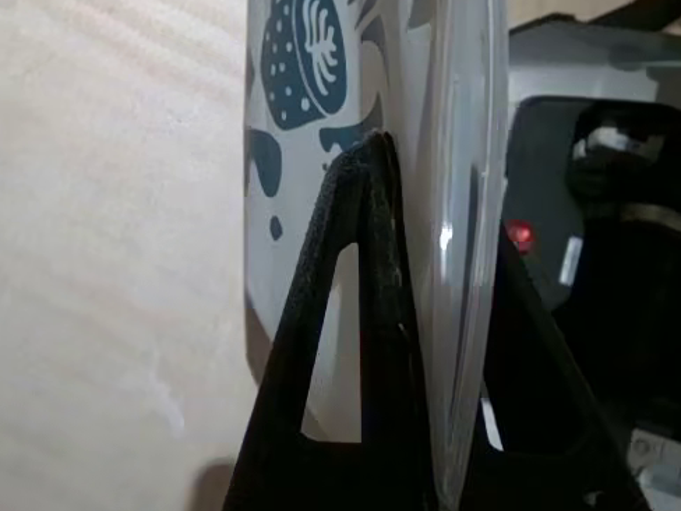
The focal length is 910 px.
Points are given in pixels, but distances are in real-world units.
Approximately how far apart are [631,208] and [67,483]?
70.3cm

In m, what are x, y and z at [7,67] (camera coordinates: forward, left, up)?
(0.239, 0.090, 0.051)

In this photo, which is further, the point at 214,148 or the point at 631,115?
the point at 631,115

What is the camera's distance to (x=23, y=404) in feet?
0.74

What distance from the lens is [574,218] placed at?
2.612 ft

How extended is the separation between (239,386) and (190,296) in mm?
26

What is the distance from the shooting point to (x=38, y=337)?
228mm

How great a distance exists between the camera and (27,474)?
0.731 feet

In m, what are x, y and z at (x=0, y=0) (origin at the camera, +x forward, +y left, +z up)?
(0.243, 0.093, 0.070)

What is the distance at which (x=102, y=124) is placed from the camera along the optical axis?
23.9 cm

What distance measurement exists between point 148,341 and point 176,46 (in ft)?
0.26

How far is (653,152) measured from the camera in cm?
86.8

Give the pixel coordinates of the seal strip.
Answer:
[466, 144]

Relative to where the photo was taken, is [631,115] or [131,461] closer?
[131,461]

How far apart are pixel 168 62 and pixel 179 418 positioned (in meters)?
0.10

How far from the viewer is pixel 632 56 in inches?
31.87

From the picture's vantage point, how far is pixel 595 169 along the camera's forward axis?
2.834 feet
